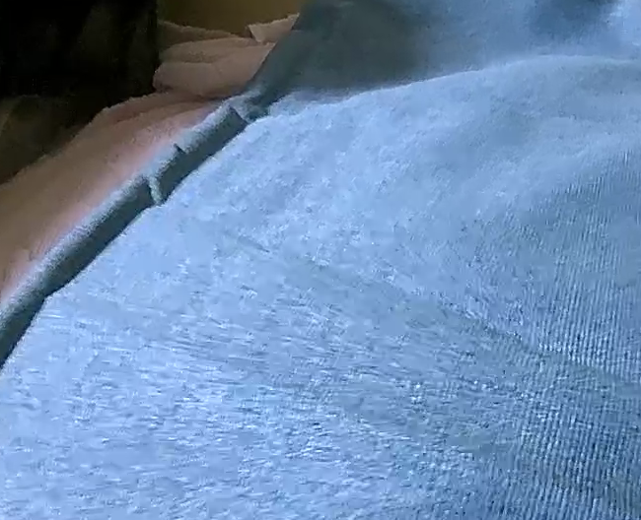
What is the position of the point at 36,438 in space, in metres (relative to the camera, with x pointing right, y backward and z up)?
(-0.086, -0.161, -0.046)

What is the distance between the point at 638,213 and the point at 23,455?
20.0 centimetres

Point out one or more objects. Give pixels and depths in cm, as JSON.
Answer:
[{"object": "blue blanket", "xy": [474, 311], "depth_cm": 15.7}]

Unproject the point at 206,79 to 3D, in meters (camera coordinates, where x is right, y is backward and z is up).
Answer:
(-0.078, -0.384, 0.120)

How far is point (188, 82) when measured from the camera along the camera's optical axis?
39.1 centimetres

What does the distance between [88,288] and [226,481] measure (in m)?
0.111

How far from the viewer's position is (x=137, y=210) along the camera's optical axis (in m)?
0.254

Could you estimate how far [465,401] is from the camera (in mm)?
134

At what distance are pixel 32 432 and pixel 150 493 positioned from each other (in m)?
0.054

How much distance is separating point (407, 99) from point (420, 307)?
13.7cm

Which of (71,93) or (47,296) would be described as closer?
(47,296)

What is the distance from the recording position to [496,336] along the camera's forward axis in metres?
0.148

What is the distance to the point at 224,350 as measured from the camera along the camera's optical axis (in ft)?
0.552

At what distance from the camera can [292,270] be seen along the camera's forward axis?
190 mm

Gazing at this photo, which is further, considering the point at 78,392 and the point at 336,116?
the point at 336,116

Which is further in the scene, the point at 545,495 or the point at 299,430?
the point at 299,430

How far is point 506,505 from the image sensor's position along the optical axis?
11.1 cm

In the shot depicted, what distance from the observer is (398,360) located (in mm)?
150
